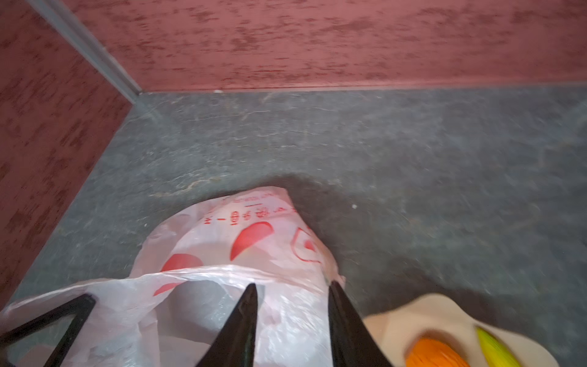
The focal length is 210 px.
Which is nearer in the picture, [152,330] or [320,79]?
[152,330]

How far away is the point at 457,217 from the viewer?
13.23 inches

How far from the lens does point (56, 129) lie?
50.5 cm

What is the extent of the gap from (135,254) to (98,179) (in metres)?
0.245

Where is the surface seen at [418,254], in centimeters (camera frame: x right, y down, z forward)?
(20.2, 11.1, 32.3)

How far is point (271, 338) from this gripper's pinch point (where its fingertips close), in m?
0.181

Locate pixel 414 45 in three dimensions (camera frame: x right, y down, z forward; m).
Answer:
(0.252, -0.252, 0.418)

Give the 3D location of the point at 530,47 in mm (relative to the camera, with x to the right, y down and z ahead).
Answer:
(455, -230, 388)

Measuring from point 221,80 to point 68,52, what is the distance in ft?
1.215

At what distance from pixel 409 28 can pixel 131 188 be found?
26.52 inches

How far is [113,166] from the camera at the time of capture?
52.6cm

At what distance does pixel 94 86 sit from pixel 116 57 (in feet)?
0.319

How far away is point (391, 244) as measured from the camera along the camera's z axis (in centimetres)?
33.6

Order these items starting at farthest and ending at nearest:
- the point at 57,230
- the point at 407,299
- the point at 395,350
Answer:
the point at 57,230, the point at 407,299, the point at 395,350

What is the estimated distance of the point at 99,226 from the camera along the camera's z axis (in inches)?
17.80

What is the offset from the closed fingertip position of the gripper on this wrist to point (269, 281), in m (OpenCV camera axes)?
(-0.020, 0.053, 0.125)

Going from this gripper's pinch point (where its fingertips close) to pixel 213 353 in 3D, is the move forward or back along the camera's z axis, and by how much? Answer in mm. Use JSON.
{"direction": "back", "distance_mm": 35}

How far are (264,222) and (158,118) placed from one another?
50.2cm

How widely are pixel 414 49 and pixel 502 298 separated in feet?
1.405

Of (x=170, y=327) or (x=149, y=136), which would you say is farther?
(x=149, y=136)

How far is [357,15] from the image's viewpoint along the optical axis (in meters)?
0.390

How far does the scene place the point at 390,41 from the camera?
0.420 m

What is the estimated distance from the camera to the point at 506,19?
0.359 m

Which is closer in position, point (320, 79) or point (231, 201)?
point (231, 201)

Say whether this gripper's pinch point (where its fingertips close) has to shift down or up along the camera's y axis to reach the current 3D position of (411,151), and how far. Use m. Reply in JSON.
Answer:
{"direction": "up", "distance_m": 0.099}

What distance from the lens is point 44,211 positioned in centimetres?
49.4

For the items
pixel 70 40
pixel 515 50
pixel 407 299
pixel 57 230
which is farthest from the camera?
pixel 70 40
